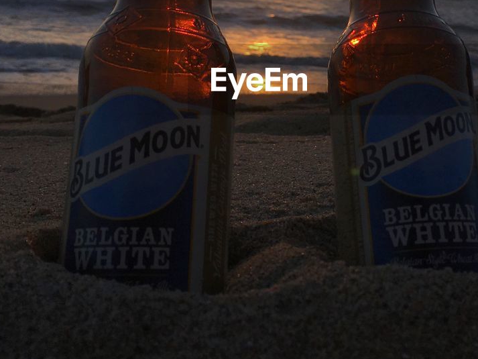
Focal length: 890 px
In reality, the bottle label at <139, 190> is 0.076 metres wide.
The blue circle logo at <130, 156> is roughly 0.051 metres across.
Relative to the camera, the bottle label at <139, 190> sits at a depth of 0.346 metres.
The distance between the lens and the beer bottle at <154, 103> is 0.359 metres.
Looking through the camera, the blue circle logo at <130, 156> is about 0.350 metres away.
